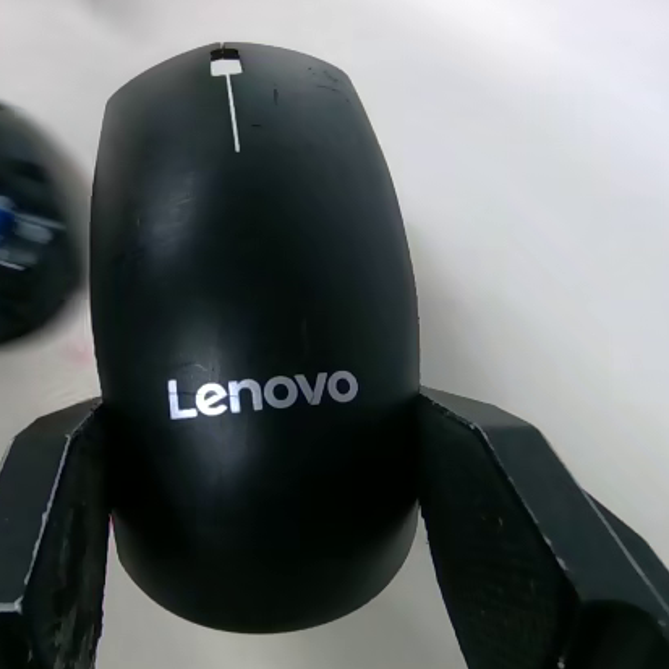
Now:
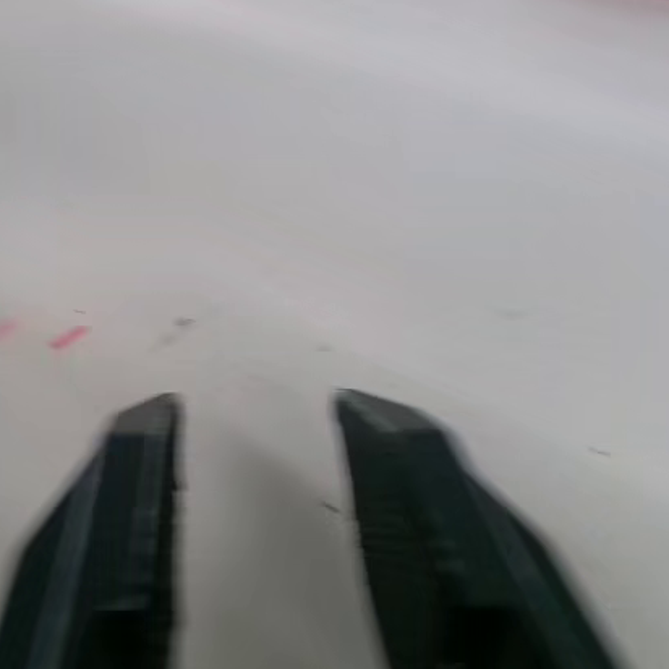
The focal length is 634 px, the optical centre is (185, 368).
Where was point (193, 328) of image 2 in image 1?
hidden
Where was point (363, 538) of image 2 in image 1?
on the gripper
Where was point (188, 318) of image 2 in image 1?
hidden
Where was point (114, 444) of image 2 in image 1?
on the gripper
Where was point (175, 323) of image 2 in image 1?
hidden
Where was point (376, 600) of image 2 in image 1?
on the gripper
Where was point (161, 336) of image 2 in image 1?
hidden
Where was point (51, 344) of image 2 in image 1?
hidden
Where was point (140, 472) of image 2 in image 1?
on the gripper
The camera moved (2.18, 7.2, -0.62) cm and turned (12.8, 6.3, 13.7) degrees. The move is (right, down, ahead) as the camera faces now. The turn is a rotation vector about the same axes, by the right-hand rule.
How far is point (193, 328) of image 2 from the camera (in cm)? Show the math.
Match in image 1: hidden, so can't triangulate
Depth by eye: about 16.9 cm
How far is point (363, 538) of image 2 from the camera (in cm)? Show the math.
Match in image 1: it moves with the camera, so can't triangulate
Depth by eye: about 8.0 cm
